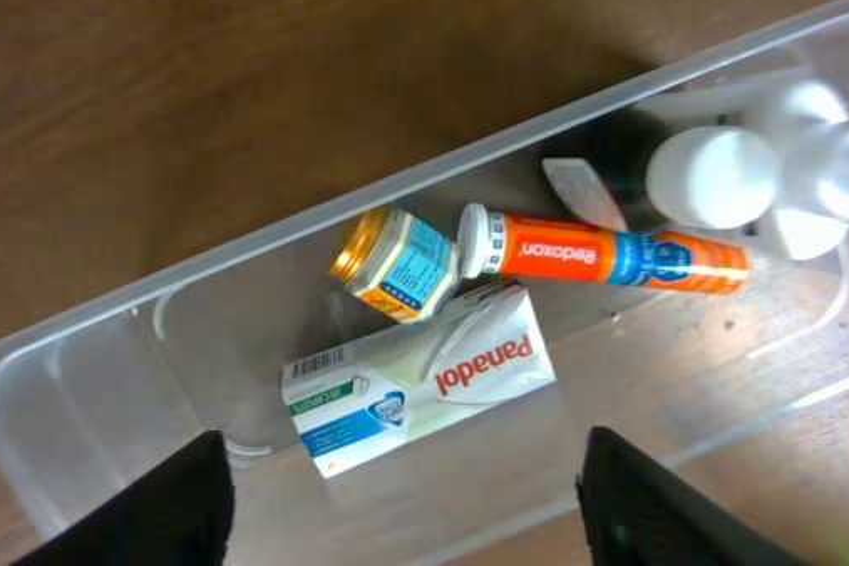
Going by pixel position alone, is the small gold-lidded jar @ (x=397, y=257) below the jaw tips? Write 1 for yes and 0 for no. 0
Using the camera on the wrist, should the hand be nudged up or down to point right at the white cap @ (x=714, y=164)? up
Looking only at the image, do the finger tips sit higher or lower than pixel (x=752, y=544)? higher
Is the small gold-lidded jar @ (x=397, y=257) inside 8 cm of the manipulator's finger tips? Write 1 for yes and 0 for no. 0
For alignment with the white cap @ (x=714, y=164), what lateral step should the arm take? right: 8.8 cm
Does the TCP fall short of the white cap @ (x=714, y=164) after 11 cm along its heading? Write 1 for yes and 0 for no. 0
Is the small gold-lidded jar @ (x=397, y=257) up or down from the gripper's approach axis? down
